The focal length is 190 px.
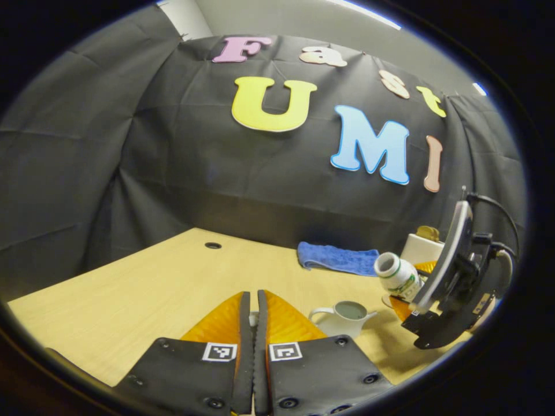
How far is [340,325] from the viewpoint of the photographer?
0.20 meters

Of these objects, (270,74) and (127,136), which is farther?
(270,74)

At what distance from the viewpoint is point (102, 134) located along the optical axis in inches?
16.70

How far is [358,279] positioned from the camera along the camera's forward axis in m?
0.51

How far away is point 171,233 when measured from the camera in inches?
27.84

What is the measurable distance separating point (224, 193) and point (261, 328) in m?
0.65

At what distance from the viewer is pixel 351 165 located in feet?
2.22

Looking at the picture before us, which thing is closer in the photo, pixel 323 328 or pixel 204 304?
pixel 323 328

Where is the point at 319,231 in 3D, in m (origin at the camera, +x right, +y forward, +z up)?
(0.167, 0.705, -0.104)

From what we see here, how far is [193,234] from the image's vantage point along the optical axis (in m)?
0.65

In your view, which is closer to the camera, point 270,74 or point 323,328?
point 323,328

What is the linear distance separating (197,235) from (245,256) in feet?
0.78

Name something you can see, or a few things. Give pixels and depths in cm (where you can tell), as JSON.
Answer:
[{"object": "open teapot", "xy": [344, 318], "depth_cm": 20.3}, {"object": "folded cloth", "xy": [337, 258], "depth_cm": 60.3}, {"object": "table", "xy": [151, 294], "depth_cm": 22.3}, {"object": "water bottle", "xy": [397, 276]}]

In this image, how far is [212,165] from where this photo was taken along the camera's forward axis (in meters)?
0.66

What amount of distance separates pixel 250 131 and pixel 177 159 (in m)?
0.32

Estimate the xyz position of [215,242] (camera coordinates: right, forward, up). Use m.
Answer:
(-0.219, 0.618, -0.144)

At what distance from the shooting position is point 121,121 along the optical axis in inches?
19.78

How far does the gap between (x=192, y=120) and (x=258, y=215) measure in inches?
21.10
